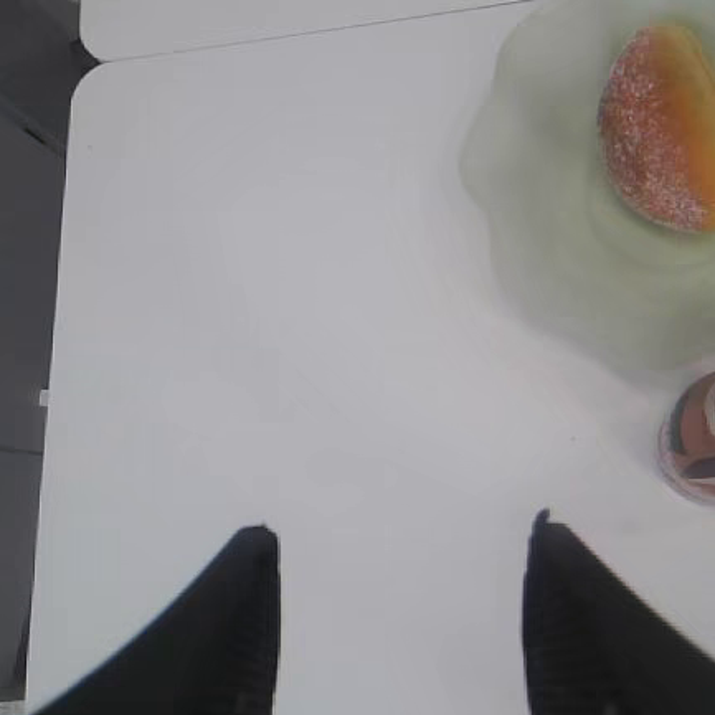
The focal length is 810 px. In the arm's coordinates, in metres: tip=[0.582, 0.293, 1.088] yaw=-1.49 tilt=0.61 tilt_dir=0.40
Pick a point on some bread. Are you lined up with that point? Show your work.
Bread: pixel (672, 136)
Going straight down, the gripper lands at: (524, 556)
Offset right in the picture: about 0.079 m
Offset up in the picture: about 0.199 m
Picture right, in the arm's axes = (cos(yaw), sin(yaw)) = (cos(-1.49), sin(-1.49)) = (0.081, -0.997)
Picture up, in the arm's axes = (-sin(yaw), cos(yaw)) = (0.997, 0.081)
Move = offset right * picture right + offset up * picture up = 0.079 * (0.081, -0.997) + 0.199 * (0.997, 0.081) = (0.205, -0.063) m
Goal = tip + move = (0.582, 0.293) + (0.205, -0.063) = (0.787, 0.230) m
Length of the move = sqrt(0.205^2 + (-0.063)^2) = 0.214 m
Lined up (within 0.02 m)? 0.214 >= 0.02, so no
